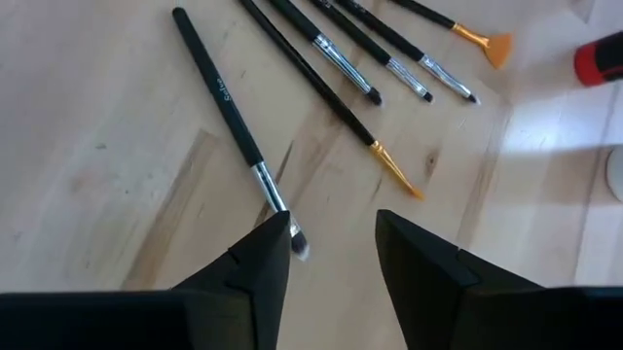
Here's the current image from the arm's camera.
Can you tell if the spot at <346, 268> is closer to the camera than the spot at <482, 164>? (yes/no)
yes
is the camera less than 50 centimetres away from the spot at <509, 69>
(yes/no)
yes
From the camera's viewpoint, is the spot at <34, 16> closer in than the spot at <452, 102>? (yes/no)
yes
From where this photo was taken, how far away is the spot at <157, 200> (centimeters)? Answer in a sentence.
I'd say 14.5 centimetres.
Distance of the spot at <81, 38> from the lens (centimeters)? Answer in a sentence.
The depth is 13.9 centimetres.
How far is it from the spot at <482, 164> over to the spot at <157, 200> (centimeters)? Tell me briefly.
Straight line: 19.4 centimetres.
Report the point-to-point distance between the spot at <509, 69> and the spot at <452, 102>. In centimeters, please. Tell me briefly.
5.8 centimetres or so.
